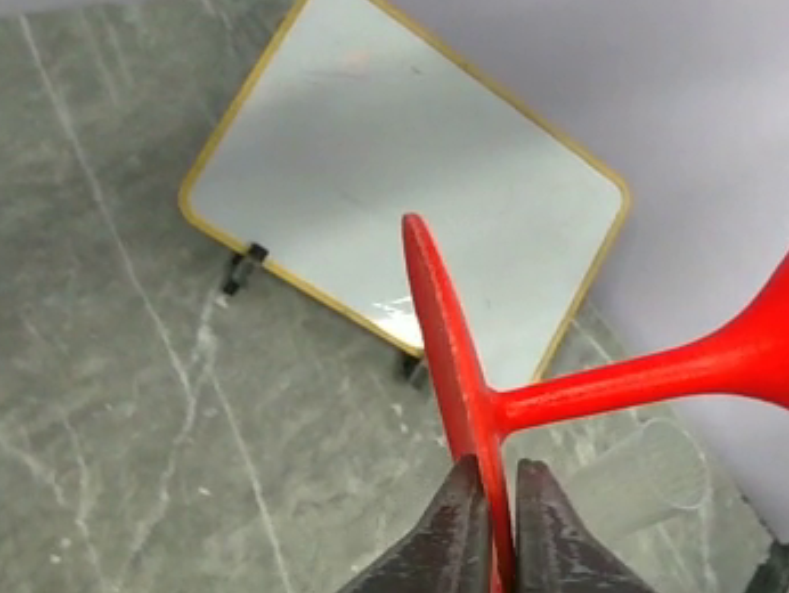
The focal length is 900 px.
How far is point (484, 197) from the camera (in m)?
0.687
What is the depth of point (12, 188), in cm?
56.2
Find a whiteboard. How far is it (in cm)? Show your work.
Position in the image: (361, 126)
Opposite edges: (245, 85), (585, 289)
Size in the image = √((585 − 245)² + (289 − 85)²) = 397 px
Actual size ≈ 29.8 cm
Depth = focal length × actual size / size in the image = 900 × 29.8 / 397 = 67.6 cm
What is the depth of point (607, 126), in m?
0.837
